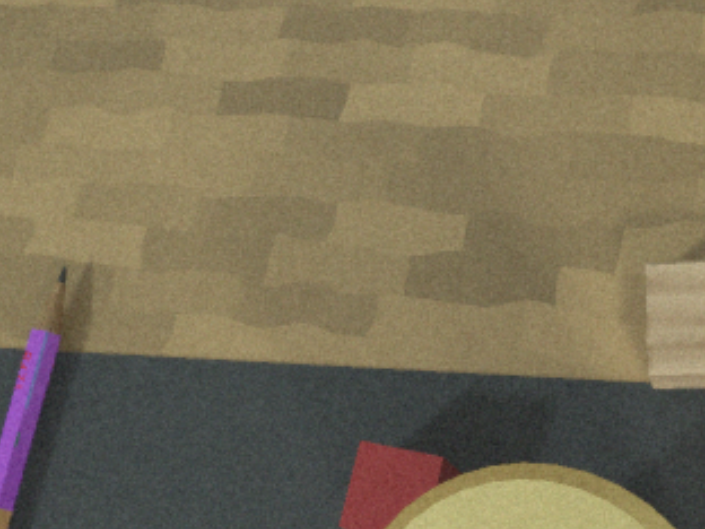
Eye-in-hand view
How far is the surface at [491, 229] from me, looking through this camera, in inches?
15.0 inches
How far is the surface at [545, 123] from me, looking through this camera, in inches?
15.2 inches
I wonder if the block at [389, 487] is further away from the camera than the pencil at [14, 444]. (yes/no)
no
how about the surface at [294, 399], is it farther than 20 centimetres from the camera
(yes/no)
yes
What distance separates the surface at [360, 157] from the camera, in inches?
15.9 inches
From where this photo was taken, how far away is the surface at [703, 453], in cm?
33.9 centimetres
